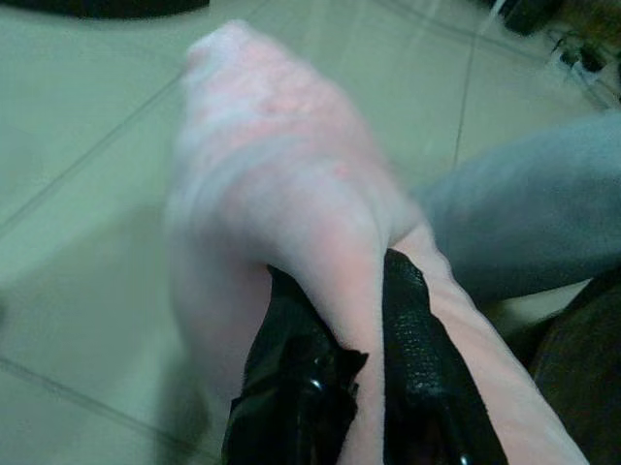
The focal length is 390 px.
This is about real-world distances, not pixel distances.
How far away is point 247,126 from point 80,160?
59.9 cm

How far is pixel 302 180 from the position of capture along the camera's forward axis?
0.07 meters

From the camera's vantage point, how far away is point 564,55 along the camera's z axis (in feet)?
4.03

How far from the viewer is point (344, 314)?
61 millimetres

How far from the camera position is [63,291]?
500mm

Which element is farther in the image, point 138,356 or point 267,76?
point 138,356

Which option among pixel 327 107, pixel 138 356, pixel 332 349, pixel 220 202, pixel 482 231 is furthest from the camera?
pixel 138 356

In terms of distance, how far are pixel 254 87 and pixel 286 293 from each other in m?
0.13

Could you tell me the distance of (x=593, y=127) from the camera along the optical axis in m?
0.29

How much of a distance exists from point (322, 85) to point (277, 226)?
13.9 cm

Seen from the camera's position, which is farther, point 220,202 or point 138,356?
point 138,356

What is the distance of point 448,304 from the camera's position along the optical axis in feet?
0.42

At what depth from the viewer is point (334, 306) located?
61 mm

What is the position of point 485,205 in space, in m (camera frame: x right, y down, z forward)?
(0.143, -0.019, 0.327)

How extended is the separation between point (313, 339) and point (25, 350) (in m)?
0.53

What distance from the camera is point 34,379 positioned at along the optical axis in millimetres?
439

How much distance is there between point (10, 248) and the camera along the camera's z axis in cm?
51.6

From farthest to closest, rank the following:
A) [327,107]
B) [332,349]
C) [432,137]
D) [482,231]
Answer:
[432,137], [482,231], [327,107], [332,349]

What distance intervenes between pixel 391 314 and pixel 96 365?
499 mm

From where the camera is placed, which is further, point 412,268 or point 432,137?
point 432,137

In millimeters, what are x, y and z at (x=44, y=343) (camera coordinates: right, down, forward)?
(-314, 133, 460)

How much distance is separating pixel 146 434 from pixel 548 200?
0.45 metres

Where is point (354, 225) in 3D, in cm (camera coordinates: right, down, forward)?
(0.7, -0.1, 6.5)
